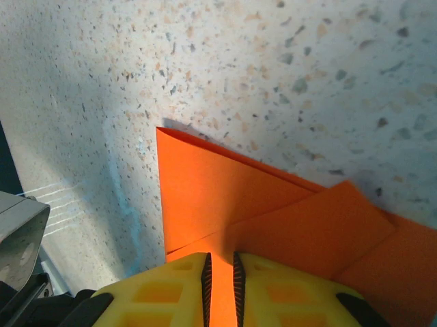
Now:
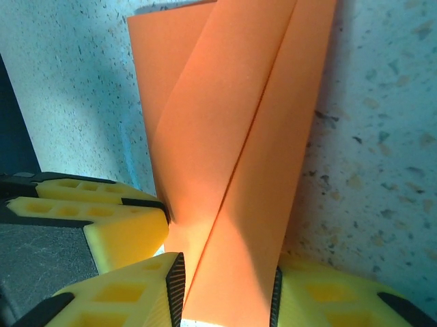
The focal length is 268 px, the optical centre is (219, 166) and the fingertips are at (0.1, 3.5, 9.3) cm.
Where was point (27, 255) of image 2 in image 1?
out of view
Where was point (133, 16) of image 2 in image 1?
[162, 125]
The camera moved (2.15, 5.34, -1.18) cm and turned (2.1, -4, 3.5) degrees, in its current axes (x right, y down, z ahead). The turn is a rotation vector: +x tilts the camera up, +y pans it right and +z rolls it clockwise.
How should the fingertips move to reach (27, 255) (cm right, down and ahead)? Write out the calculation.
In image 1: out of view, so can't triangulate
Depth: about 9.3 cm
Right of the camera = (x - centre x) * depth / focal length = (27 - 219) * 9.3 / 268 = -6.7 cm
Down from the camera = (y - centre y) * depth / focal length = (255 - 166) * 9.3 / 268 = 3.1 cm
From the fingertips = (right, down, depth) - fingertips = (-6.7, 3.1, 9.3) - (0.1, 3.5, 9.3) = (-6.8, -0.4, 0.0) cm
Is that point where the fingertips would close? no
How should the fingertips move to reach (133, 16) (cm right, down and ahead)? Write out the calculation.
In image 1: (162, 125)
Lens distortion: small
Without the rotation = (162, 125) rotated by (-2.1, 4, -3.5) degrees = (179, 138)
Shift in y = 138 - 16 = 122 px
Pixels from centre = 138 - 166 = -28 px
Depth = (focal length * move down - pixels from centre * move ahead) / shift = (268 * 5.34 - (-28) * (-1.18)) / 122 = (1431.12 - 33.04) / 122 = 1398.08 / 122 = 11.5 cm
Right of the camera = (x - centre x) * depth / focal length = (133 - 219) * 11.5 / 268 = -3.7 cm
Down from the camera = (y - centre y) * depth / focal length = (16 - 166) * 11.5 / 268 = -6.4 cm
From the fingertips = (right, down, depth) - fingertips = (-3.7, -6.4, 11.5) - (0.1, 3.5, 9.3) = (-3.8, -9.9, 2.2) cm
Is that point where the fingertips would close? no
